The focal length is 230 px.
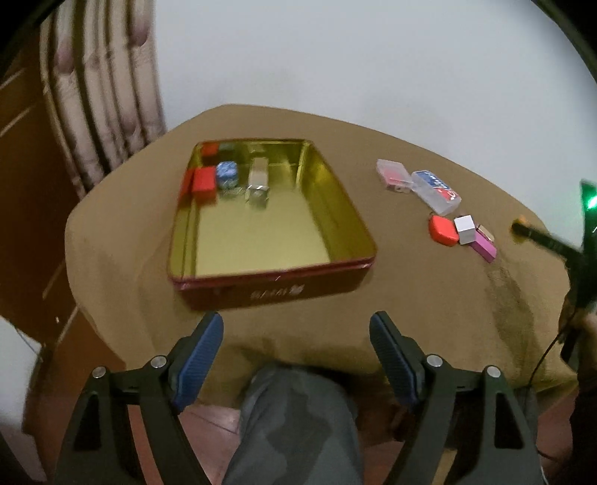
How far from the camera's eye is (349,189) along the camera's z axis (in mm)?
333

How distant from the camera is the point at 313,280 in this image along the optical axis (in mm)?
184

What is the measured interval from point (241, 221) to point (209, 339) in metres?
0.191

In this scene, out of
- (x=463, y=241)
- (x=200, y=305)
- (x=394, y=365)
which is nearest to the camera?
(x=394, y=365)

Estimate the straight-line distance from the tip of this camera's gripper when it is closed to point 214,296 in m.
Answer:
0.080

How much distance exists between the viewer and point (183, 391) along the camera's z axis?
0.062 meters

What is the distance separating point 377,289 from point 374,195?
0.171m

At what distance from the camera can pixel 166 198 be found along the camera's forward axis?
0.896 ft

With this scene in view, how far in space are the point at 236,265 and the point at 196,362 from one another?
15.4 cm

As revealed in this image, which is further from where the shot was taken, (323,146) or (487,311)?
(323,146)

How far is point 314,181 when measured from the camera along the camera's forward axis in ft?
0.992

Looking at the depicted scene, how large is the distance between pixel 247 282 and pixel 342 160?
32.4cm

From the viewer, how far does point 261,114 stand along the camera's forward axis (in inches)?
20.91

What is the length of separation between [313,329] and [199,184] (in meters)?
0.226

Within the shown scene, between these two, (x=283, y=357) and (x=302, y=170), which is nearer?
(x=283, y=357)

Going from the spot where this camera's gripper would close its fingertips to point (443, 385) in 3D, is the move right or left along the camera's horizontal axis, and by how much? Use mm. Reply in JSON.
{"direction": "right", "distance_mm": 49}

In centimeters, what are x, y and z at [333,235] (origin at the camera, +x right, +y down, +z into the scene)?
(3.9, -2.0, 25.6)

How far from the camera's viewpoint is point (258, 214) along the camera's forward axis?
27.3 cm

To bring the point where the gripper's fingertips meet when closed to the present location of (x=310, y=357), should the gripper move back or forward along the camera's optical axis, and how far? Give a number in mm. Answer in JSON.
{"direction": "forward", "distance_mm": 56}

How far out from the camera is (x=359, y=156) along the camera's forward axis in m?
0.417

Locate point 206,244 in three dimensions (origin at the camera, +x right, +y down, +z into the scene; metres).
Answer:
(-0.101, -0.009, 0.236)

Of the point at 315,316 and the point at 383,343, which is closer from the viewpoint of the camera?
the point at 383,343

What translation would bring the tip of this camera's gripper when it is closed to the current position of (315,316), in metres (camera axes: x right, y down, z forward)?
(0.015, 0.021, 0.068)

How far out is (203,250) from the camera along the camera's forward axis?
0.760ft

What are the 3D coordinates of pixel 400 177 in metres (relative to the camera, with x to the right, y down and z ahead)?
(0.171, -0.128, 0.347)

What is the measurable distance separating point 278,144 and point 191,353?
0.315 metres

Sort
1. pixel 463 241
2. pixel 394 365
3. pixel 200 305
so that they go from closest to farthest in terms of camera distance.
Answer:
pixel 394 365 → pixel 200 305 → pixel 463 241
